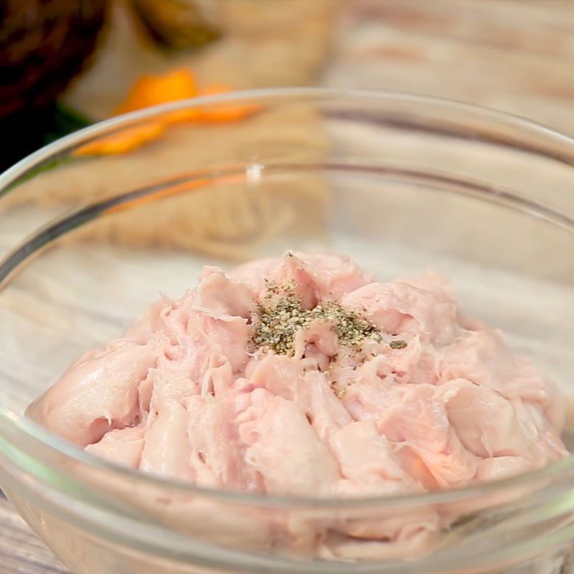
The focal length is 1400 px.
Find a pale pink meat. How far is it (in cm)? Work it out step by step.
Location: (312, 395)
Edge pixels: (32, 404), (562, 408)
Span in the image = sqrt((562 - 32)**2 + (408 - 404)**2) = 530 px
Physical span ~ 13.5 cm
Distance = focal length * physical span / span in the image = 1400 * 13.5 / 530 = 35.7 cm
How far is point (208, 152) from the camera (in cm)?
46.8
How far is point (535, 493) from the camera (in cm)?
31.0
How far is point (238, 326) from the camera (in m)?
0.366
